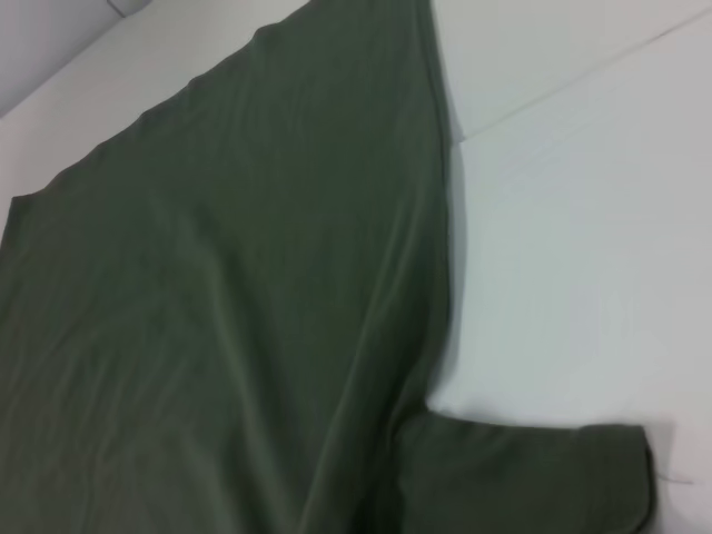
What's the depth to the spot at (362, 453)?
280 mm

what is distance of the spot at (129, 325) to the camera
461 mm

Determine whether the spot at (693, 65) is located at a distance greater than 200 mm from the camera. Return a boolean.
true

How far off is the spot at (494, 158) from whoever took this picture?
336 mm

